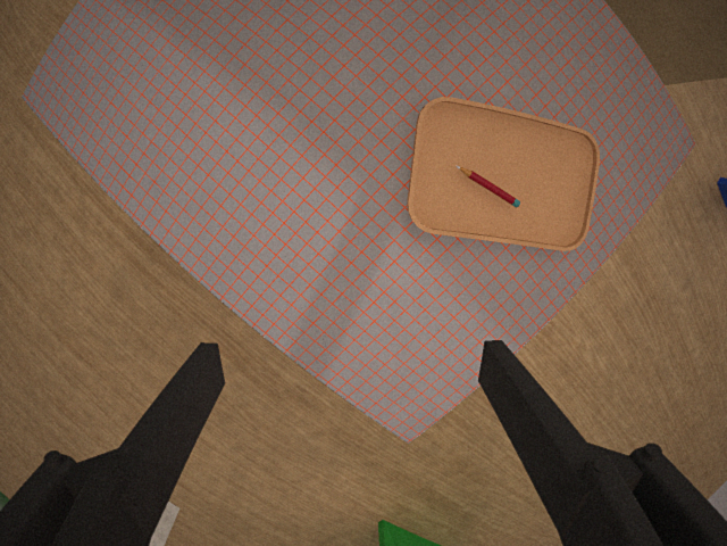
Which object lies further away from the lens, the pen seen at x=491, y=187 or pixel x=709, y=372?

Pixel x=709, y=372 is further away.

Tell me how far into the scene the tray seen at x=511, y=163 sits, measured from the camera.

Close to 386 millimeters.

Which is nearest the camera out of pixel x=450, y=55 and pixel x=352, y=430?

Pixel x=450, y=55 is closest.

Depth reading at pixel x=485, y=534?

That's 1878 millimeters.

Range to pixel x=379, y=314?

Around 439 millimeters.

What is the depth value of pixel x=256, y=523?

I'd say 1795 millimeters.

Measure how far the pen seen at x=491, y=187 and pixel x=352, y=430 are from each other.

Approximately 1441 millimeters.

